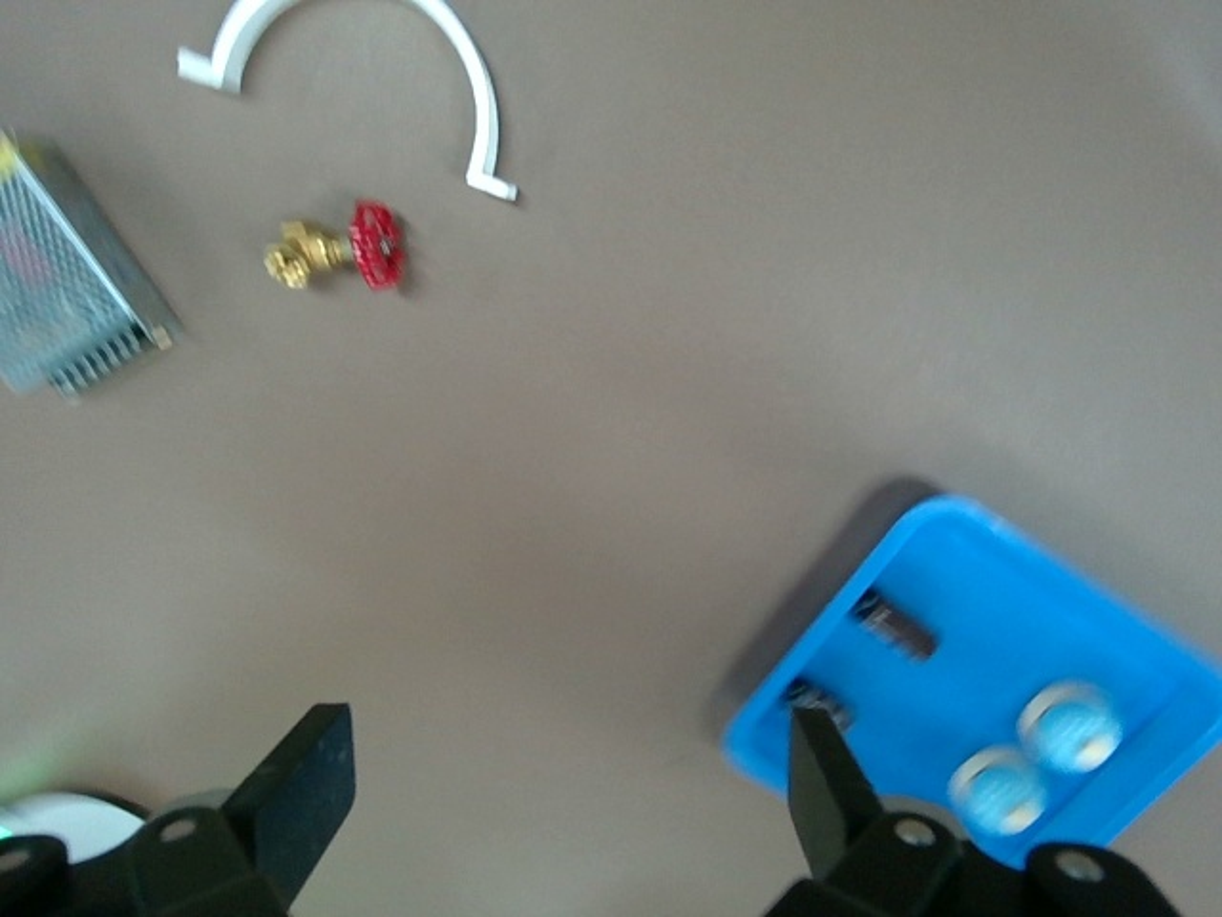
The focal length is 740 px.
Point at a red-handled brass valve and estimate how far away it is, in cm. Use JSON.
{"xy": [308, 249], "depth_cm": 44.4}
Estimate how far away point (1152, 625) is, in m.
0.530
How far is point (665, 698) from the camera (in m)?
0.583
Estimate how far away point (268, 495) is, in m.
0.524
